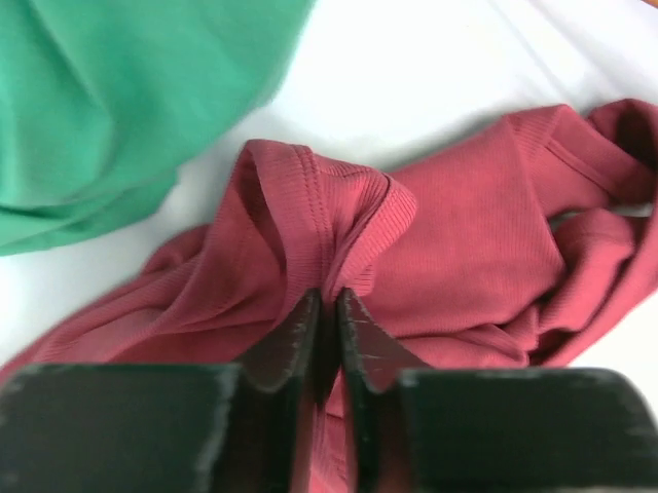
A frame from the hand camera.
What's the range from the camera to the spot at pixel (x=71, y=25) in mm?
76mm.
What's the range from the camera to the spot at pixel (x=284, y=212) in mm?
140mm.
What's the range from the camera to the spot at pixel (x=20, y=110) in mm?
89mm.
